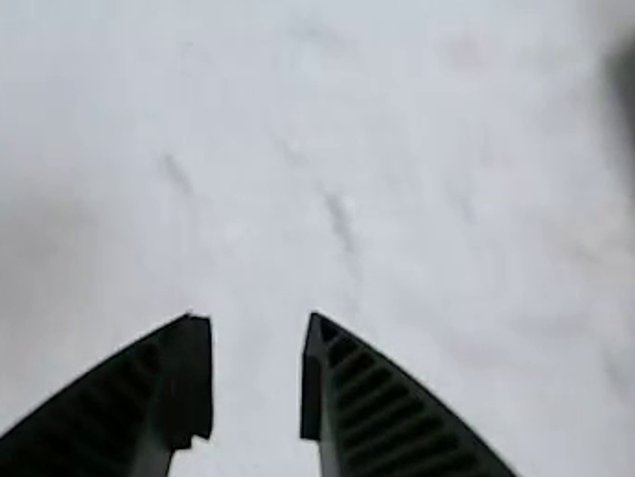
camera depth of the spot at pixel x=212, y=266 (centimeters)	19.7
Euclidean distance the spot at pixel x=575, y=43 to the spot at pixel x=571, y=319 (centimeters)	6.4
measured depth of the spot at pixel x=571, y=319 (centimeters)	20.0
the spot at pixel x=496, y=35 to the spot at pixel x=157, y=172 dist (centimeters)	8.6
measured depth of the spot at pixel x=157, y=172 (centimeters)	19.6
